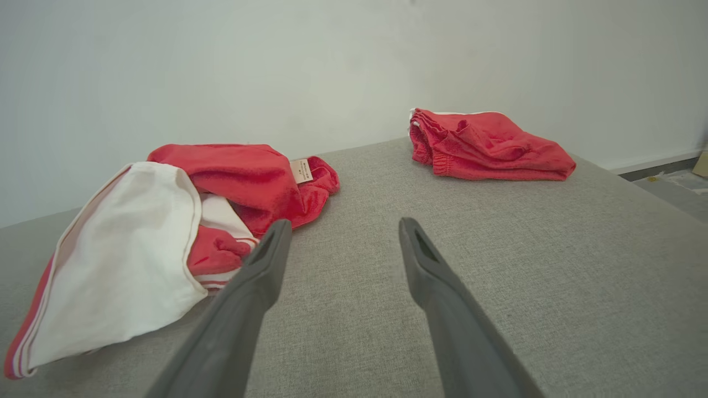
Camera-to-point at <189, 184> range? 22.4 centimetres
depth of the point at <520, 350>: 15.9 centimetres
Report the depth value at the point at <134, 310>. 19.0 centimetres
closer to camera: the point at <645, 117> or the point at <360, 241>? the point at <360, 241>
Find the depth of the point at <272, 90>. 54.0 centimetres
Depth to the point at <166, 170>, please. 21.7 centimetres
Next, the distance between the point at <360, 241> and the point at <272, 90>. 43.8 centimetres
